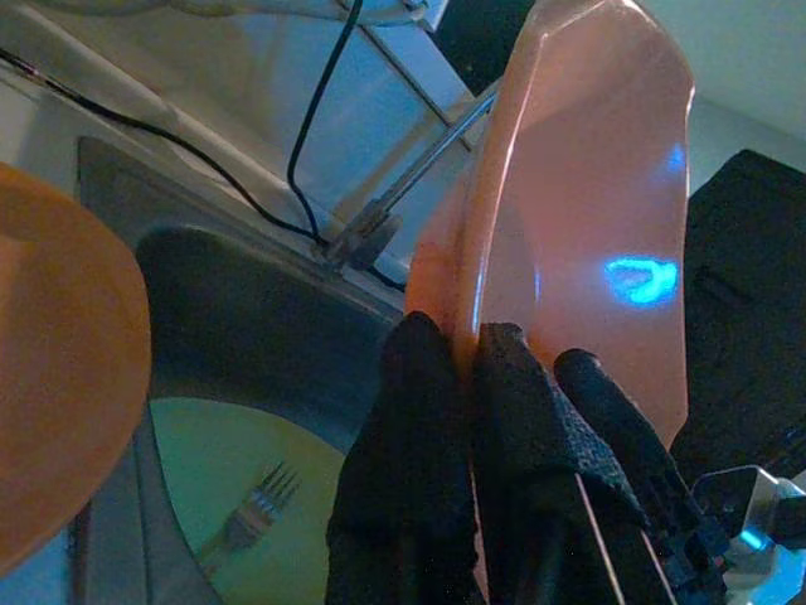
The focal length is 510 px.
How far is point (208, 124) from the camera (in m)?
0.467
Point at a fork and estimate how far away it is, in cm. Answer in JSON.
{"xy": [258, 511], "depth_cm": 37.4}
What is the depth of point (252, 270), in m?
0.456
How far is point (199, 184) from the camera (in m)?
0.445
